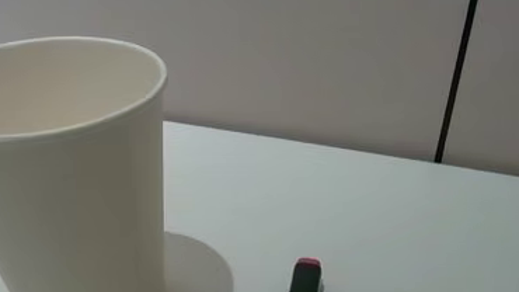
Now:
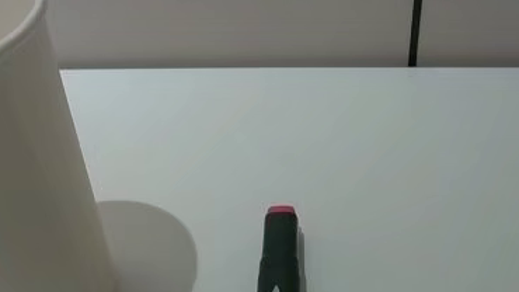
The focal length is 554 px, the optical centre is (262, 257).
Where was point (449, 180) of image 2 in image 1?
[454, 259]
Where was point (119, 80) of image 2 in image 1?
[186, 135]
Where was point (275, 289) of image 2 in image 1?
out of view
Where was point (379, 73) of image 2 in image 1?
[408, 163]
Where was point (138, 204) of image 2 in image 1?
[189, 238]
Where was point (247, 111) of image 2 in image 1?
[291, 177]
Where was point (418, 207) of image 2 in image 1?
[424, 277]
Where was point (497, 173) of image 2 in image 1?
[495, 260]
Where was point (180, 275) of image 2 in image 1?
out of view
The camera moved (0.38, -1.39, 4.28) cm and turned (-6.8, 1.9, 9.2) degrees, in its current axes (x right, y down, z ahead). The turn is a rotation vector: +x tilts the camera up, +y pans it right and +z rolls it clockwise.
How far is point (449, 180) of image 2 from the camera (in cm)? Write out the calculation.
Match in image 1: (454, 259)
Lens distortion: small
Corrected for the turn = (454, 259) rotated by (6.8, -1.9, -9.2) degrees = (428, 164)
Parallax in x = 428 − 449 = -21 px
Pixels from centre = 428 − 262 = 166 px
Depth = (focal length × move right − pixels from centre × move ahead) / parallax = (554 × 0.38 − 166 × 4.28) / (-21) = (210.52 − 710.48) / (-21) = -499.96 / (-21) = 23.8 cm
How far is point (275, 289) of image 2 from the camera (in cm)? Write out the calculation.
Match in image 1: out of view, so can't triangulate
Depth ≈ 18.9 cm
